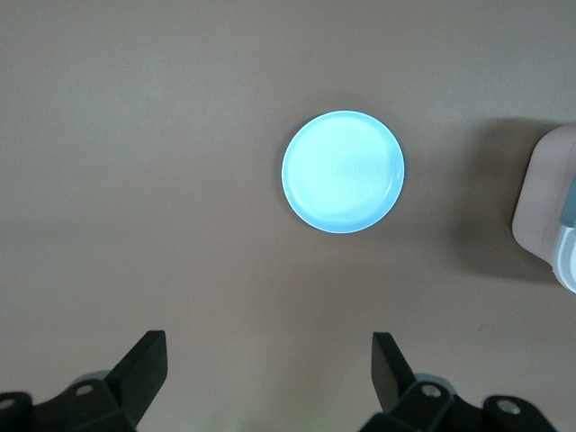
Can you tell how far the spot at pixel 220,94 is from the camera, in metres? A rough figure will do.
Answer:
0.52 m
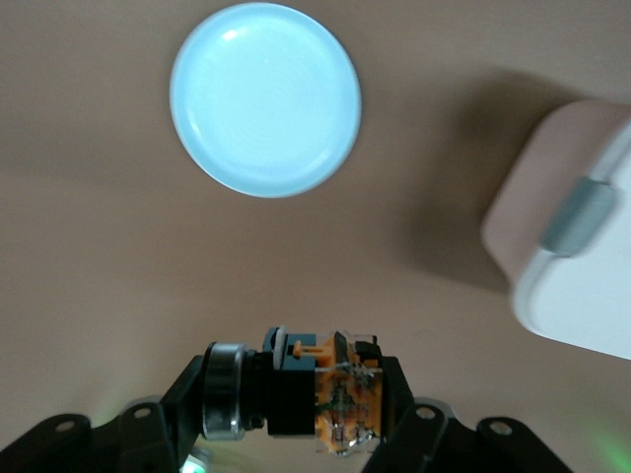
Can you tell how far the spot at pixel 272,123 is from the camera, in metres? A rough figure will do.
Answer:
0.40 m
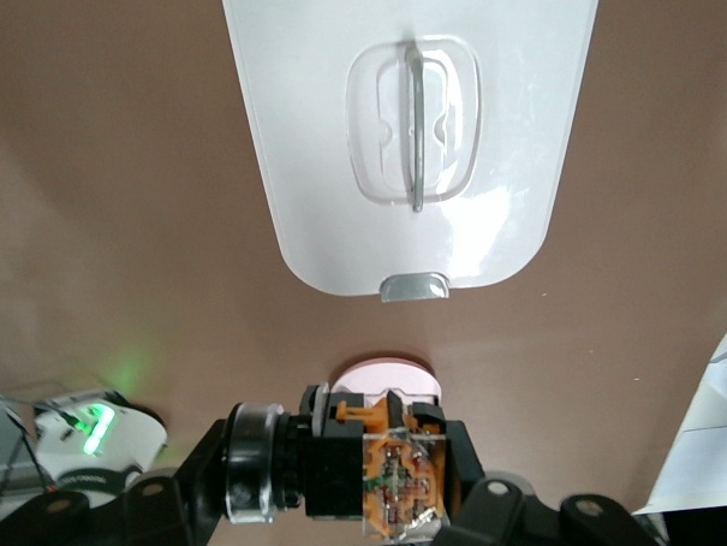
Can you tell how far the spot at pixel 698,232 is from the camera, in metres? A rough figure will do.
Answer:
0.59 m
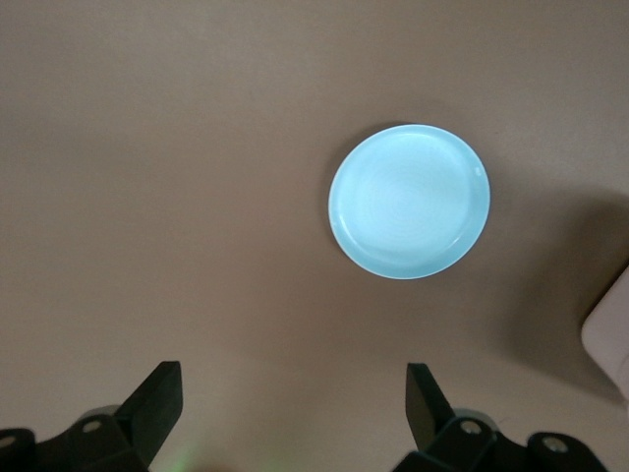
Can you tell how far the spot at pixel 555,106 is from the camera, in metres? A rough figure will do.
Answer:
0.42 m
